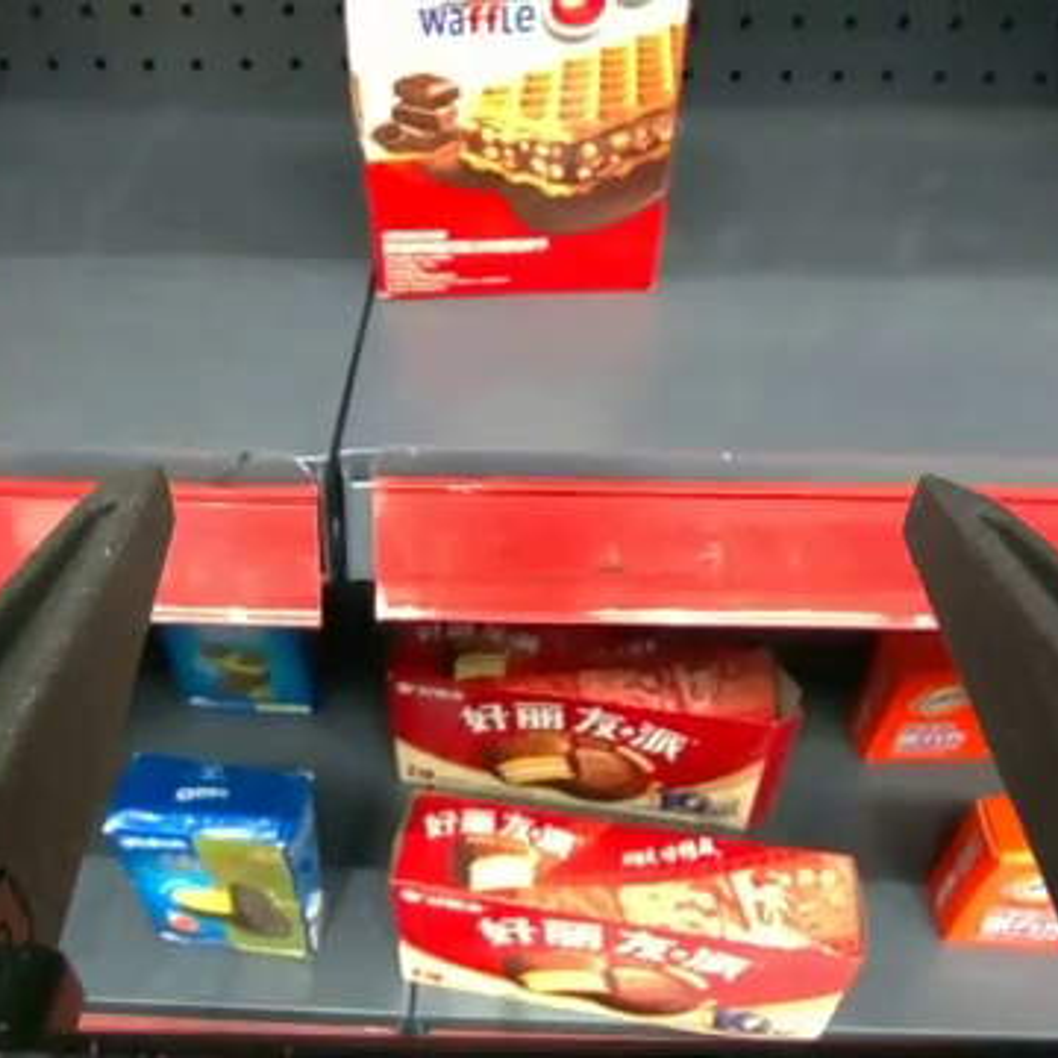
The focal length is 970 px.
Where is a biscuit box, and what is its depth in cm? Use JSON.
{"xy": [653, 927], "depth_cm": 45.2}
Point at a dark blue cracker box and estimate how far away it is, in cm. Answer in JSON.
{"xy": [210, 833], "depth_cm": 46.7}
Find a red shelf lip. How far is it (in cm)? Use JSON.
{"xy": [504, 548], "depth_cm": 25.1}
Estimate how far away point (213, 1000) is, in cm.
52.3
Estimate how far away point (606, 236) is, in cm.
30.2
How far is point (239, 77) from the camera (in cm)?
44.2
